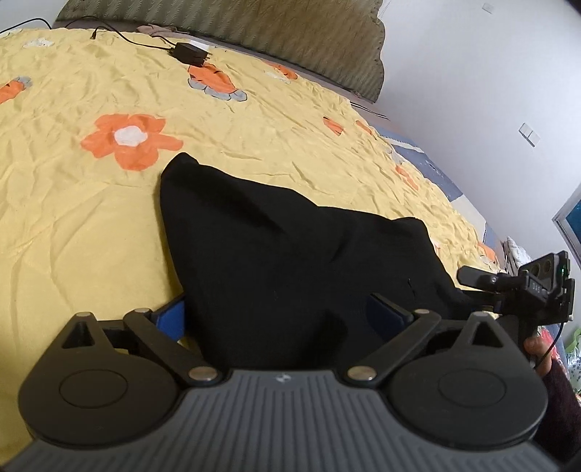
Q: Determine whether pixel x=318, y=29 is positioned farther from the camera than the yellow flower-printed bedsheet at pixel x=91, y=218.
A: yes
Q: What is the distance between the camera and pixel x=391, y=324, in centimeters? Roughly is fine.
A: approx. 11 cm
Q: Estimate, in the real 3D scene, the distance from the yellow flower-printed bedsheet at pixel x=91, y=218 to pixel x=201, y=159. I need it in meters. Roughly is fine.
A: approx. 0.13 m
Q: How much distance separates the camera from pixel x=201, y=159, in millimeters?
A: approx. 245 mm
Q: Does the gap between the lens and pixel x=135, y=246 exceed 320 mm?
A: no
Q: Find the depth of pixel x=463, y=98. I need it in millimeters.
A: approx. 1559 mm
